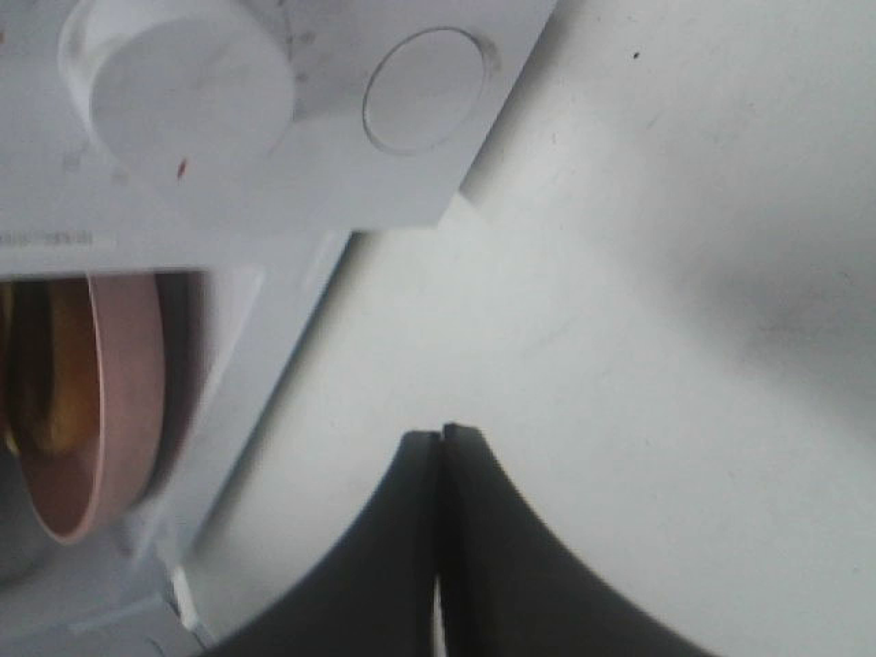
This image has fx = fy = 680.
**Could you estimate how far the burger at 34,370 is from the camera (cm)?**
roughly 33.6 cm

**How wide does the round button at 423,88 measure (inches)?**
roughly 1.3 in

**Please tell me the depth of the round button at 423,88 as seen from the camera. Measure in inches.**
roughly 6.5 in

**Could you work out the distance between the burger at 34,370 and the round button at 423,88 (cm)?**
roughly 27.2 cm

